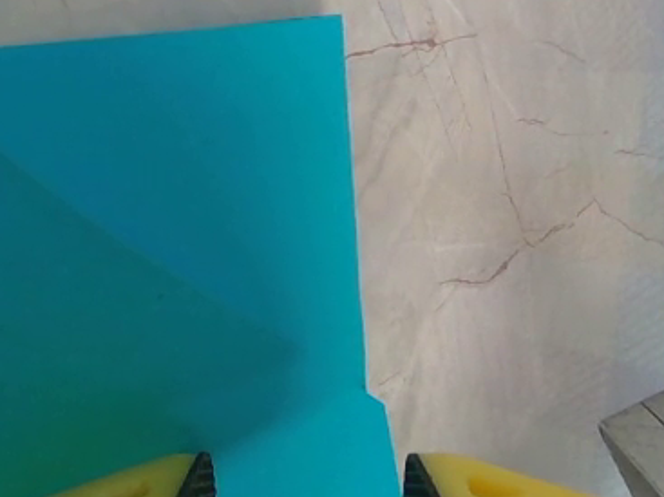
* **the spot at column 330, row 51 depth value:** 10.0 centimeters.
* **the spot at column 628, row 443 camera range:** 13.5 centimeters.
* **the spot at column 178, row 141 / the spot at column 628, row 443 distance:** 10.1 centimeters.
* **depth to the spot at column 100, row 194:** 7.8 centimeters.
* **the spot at column 294, row 91 depth estimate:** 9.6 centimeters.
* **the spot at column 418, row 418 observed depth:** 13.8 centimeters.
* **the spot at column 178, row 141 distance to camera:** 8.4 centimeters.
